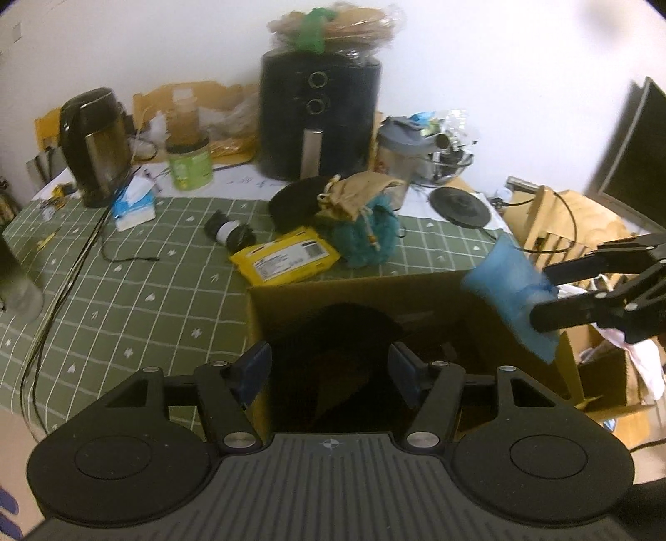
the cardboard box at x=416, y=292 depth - 0.28m
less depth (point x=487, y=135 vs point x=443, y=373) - point x=443, y=373
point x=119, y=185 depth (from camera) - 0.55m
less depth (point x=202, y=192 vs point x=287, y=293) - point x=287, y=293
